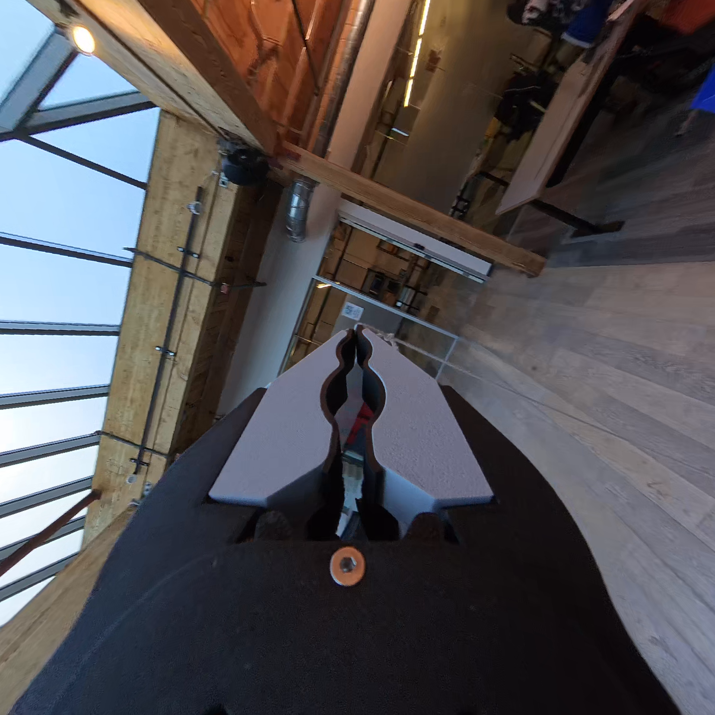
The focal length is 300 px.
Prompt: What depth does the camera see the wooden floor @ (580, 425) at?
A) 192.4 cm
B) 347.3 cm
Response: A

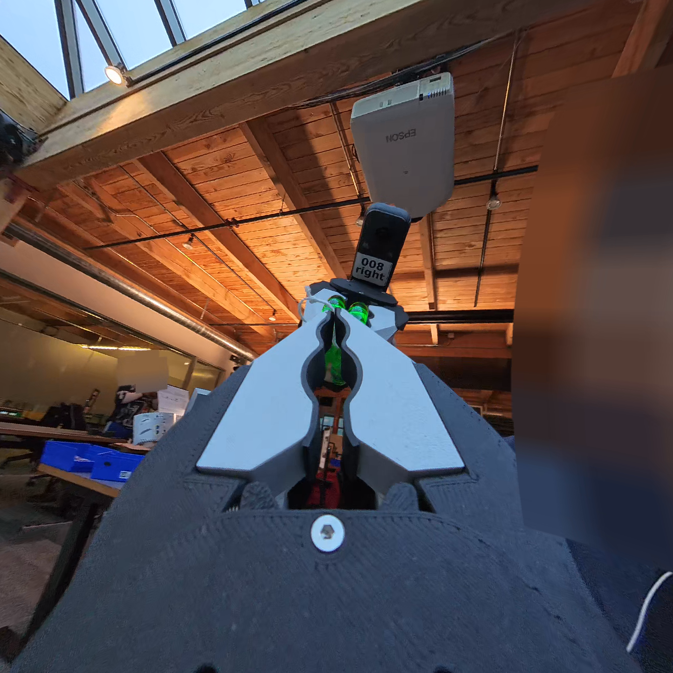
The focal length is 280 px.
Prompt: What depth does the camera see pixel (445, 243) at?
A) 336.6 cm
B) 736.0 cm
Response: A

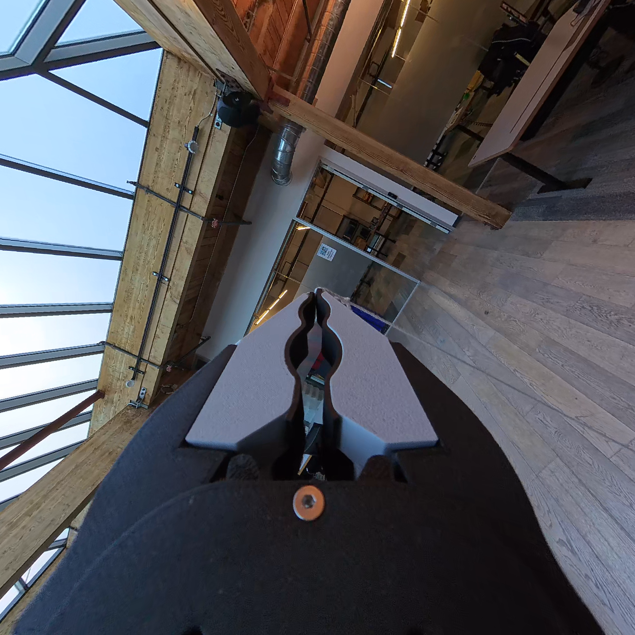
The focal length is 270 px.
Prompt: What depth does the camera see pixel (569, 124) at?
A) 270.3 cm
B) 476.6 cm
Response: A

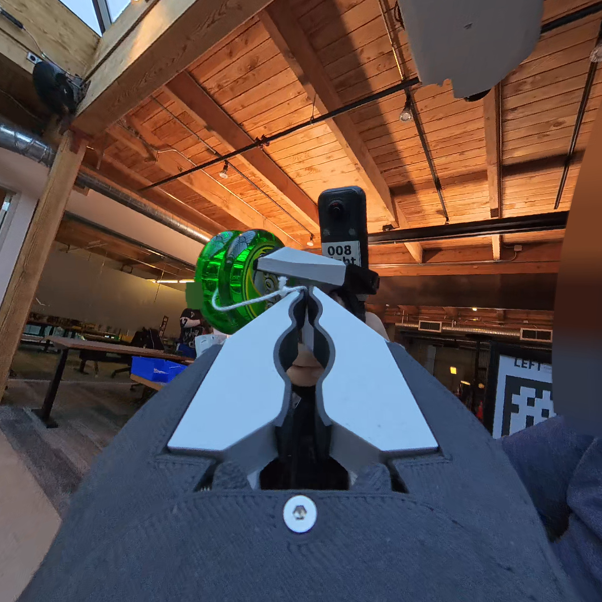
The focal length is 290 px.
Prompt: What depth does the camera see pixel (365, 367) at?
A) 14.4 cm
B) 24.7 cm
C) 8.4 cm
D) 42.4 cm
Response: C

